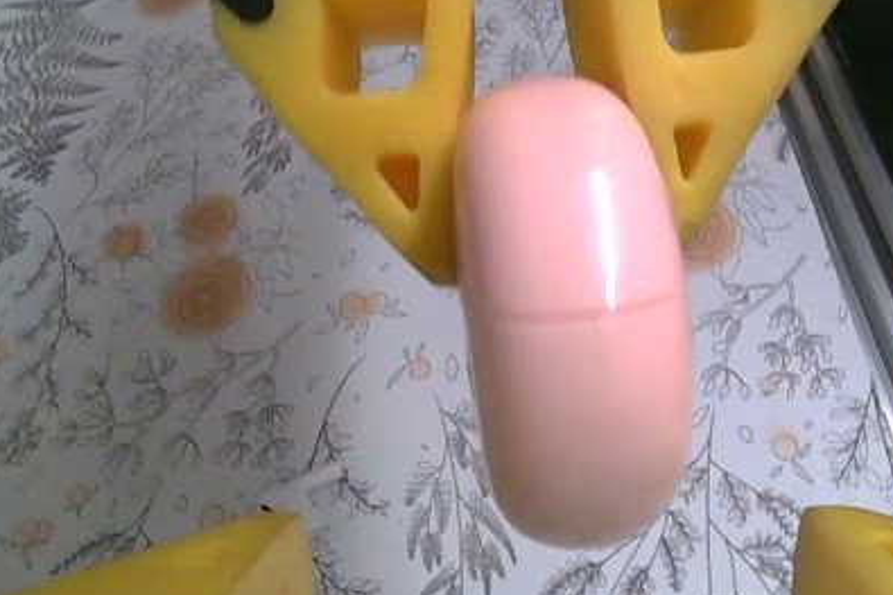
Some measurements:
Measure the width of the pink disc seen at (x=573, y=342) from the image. About 0.8 inches across.
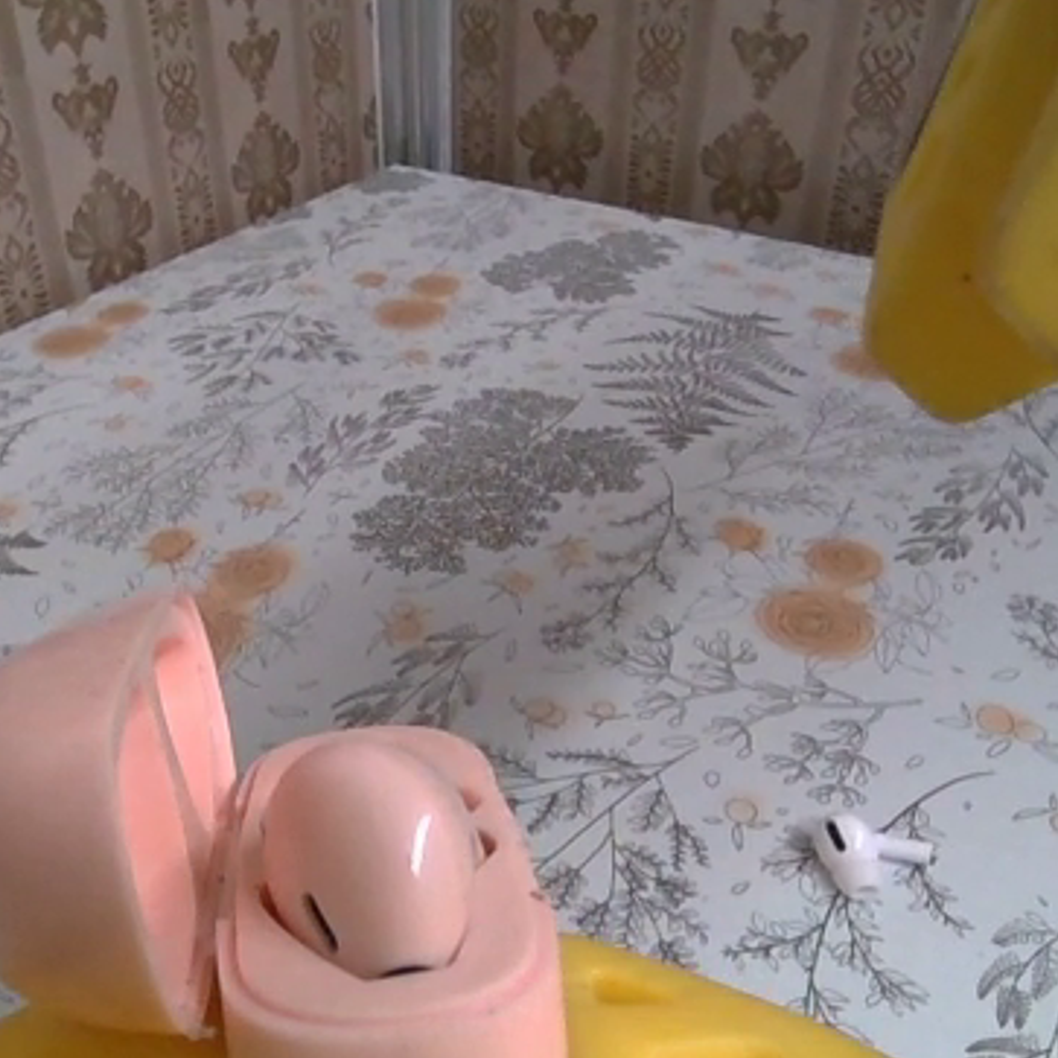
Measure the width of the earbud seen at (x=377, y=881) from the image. About 0.5 inches across.
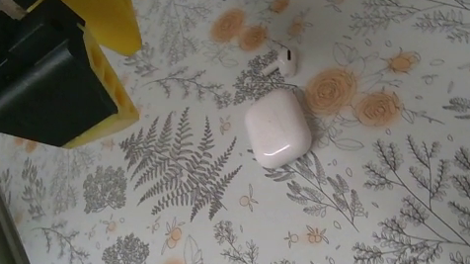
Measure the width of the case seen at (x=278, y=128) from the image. About 1.8 inches across.
